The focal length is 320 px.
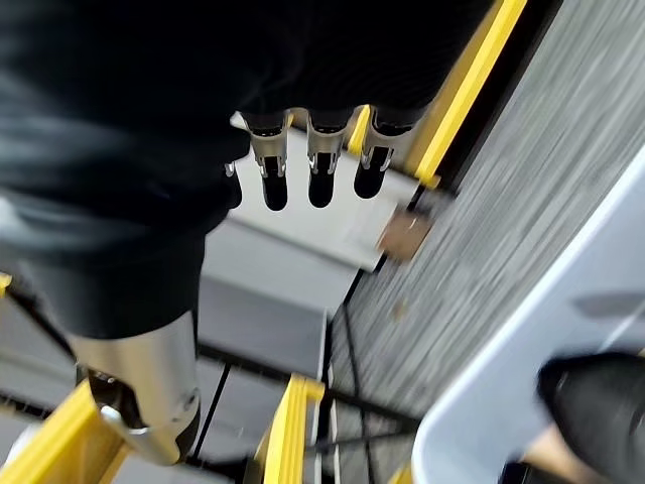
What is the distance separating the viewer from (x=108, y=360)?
6.5 cm

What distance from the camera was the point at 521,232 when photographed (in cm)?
98.6

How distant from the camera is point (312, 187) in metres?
0.187

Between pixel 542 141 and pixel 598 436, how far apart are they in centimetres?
104.6

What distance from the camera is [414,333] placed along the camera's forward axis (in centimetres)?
132.9

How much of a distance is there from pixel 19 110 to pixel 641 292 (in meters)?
0.395

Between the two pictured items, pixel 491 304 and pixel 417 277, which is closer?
pixel 491 304

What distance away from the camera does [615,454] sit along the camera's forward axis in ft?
0.766

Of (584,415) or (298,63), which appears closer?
(298,63)

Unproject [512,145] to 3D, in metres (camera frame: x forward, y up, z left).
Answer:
(1.120, 0.391, -0.719)

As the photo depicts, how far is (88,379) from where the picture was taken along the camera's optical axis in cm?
6.9

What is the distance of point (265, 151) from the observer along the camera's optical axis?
146mm

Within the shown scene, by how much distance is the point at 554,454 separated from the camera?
296mm

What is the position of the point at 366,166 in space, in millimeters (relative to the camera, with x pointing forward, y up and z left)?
(162, 46, -30)

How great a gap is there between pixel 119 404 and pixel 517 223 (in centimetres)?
118.4

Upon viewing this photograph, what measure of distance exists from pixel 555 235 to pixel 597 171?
0.185 metres

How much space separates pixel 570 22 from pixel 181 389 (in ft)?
4.933

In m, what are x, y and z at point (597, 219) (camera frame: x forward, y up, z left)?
(0.261, 0.031, -0.238)

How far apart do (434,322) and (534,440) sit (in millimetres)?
952

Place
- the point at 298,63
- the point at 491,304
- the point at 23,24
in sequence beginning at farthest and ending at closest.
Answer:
the point at 491,304 > the point at 298,63 > the point at 23,24

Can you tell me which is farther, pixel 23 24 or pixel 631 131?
pixel 631 131

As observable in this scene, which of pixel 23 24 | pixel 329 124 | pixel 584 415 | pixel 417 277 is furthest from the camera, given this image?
pixel 417 277

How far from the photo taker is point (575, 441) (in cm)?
26.2
